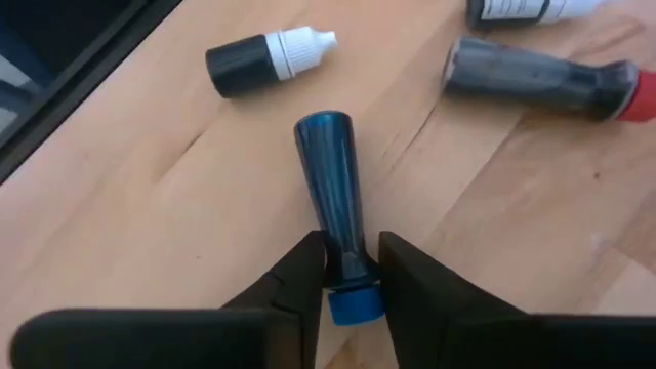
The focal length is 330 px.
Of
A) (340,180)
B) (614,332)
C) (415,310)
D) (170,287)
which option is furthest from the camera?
(170,287)

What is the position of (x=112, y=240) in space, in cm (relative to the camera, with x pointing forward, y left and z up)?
(13.1, 8.4, -2.1)

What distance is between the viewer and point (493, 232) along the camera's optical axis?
0.367 ft

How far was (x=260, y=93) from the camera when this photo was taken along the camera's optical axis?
137 mm

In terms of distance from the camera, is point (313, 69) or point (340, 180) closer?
point (340, 180)

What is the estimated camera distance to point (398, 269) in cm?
8.2

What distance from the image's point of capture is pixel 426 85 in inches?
5.02

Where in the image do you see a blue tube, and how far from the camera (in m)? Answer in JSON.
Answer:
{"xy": [330, 175], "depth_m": 0.103}

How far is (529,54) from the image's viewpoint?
0.110 m

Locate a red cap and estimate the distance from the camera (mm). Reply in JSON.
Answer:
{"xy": [642, 97], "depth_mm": 101}

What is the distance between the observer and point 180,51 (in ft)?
0.485

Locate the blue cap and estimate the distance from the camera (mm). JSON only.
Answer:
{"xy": [356, 305], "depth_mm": 94}

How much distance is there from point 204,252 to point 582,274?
0.423 feet

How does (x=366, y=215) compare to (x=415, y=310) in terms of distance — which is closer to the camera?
(x=415, y=310)

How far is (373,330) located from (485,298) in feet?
0.181

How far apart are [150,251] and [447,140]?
0.120m

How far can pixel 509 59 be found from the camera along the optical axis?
0.359 feet

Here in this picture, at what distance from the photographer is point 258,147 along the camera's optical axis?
0.131 m

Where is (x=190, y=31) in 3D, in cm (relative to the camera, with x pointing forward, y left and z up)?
(15.0, 6.2, 7.0)

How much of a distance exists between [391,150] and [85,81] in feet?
0.467

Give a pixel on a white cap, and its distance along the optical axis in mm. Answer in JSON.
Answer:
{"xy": [298, 50], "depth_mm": 123}
